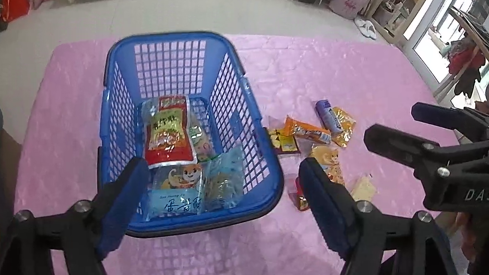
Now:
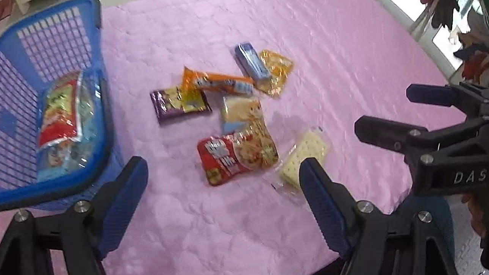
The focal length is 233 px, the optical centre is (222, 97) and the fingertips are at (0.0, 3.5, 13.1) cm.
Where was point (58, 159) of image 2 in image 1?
[184, 182]
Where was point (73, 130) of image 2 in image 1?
[189, 154]
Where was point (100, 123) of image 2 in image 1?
[274, 168]
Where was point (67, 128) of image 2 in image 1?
[184, 151]
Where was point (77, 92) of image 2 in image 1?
[187, 117]
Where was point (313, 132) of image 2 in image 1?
[366, 177]
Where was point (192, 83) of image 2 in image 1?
[292, 129]
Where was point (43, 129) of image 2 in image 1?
[152, 147]
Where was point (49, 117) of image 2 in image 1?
[159, 136]
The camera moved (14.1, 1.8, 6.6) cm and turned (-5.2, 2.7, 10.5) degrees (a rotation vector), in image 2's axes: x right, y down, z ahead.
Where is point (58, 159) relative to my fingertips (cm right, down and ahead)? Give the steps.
Same point in image 1: (184, 182)
Lens distortion: too large to triangulate
Depth by eye ~ 20.9 cm
Right of the camera ~ -18.6 cm
Down from the camera ~ 7.0 cm
From the fingertips = (right, down, depth) - fingertips = (-18.6, 7.0, 20.9) - (0.0, 3.5, 13.1) = (-18.6, 3.5, 7.8) cm
Between the fingers? no
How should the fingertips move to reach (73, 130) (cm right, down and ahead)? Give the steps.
Same point in image 1: (189, 154)
Lens distortion: too large to triangulate
Depth by eye ~ 23.9 cm
Right of the camera ~ -18.0 cm
Down from the camera ~ 4.0 cm
From the fingertips = (right, down, depth) - fingertips = (-18.0, 4.0, 23.9) - (0.0, 3.5, 13.1) = (-18.0, 0.5, 10.8) cm
Between the fingers? no
